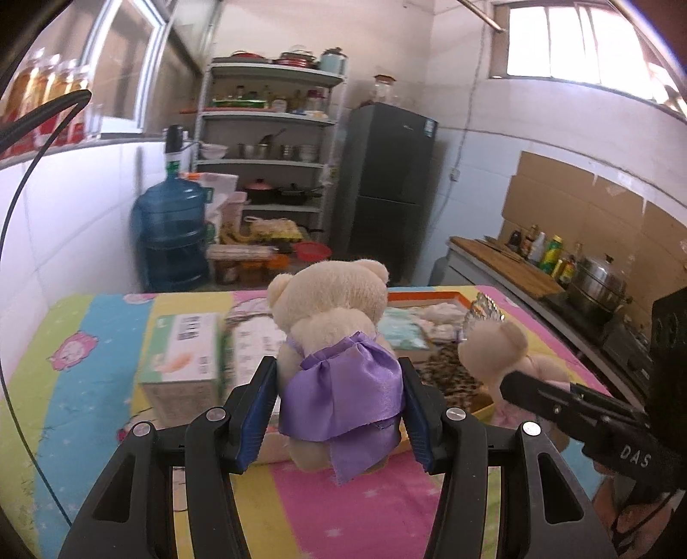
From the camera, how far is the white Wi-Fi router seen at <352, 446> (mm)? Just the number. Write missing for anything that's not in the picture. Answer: missing
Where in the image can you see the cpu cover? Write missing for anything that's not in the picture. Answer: missing
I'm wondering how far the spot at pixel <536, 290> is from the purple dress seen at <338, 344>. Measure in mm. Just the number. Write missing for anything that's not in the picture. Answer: 1091
